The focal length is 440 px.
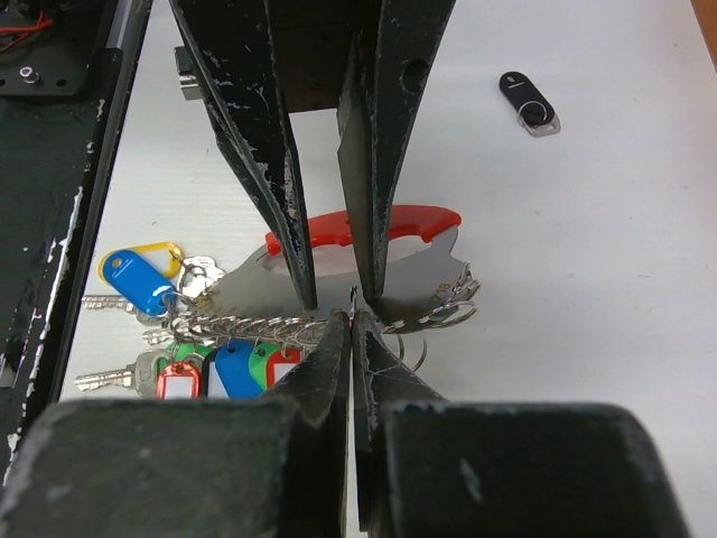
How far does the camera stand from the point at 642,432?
0.033 metres

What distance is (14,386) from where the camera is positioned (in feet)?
0.737

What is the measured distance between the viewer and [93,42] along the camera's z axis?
29.9 centimetres

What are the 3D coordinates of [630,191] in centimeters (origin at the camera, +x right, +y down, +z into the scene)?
(17.2, -5.0, 27.4)

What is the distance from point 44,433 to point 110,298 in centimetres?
24.2

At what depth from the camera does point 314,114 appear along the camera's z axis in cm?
29.2

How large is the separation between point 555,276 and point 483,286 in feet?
0.142

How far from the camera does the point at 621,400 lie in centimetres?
22.8

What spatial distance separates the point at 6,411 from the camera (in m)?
0.220

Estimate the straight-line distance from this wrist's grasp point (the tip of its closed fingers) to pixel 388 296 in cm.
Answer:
2.0

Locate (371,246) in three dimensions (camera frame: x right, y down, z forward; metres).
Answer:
(0.004, -0.008, 0.143)

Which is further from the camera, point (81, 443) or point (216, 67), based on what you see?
point (216, 67)

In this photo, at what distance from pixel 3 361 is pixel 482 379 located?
0.253 m

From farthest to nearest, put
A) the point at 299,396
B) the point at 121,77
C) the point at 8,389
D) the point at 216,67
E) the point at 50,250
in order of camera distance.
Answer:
the point at 121,77, the point at 50,250, the point at 8,389, the point at 216,67, the point at 299,396

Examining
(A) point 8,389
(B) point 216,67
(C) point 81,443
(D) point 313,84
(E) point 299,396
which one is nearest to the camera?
(C) point 81,443

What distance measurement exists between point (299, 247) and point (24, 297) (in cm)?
19.9

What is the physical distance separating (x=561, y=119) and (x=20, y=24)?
14.85 inches

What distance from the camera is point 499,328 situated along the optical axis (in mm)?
241

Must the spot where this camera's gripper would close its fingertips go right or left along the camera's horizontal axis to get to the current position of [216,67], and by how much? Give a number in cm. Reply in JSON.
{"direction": "left", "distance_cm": 3.1}

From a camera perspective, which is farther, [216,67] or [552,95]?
[552,95]

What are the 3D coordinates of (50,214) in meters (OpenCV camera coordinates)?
(-0.185, -0.034, 0.261)

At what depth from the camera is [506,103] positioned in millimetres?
298

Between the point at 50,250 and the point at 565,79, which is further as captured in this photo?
the point at 565,79

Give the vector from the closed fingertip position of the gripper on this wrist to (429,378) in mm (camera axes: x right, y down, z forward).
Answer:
(39, 40, 81)

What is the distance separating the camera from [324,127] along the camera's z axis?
0.288 meters

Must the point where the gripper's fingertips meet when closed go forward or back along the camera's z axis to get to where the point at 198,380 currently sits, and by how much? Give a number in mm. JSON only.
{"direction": "forward", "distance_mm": 76}

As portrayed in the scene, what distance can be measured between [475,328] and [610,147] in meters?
0.159
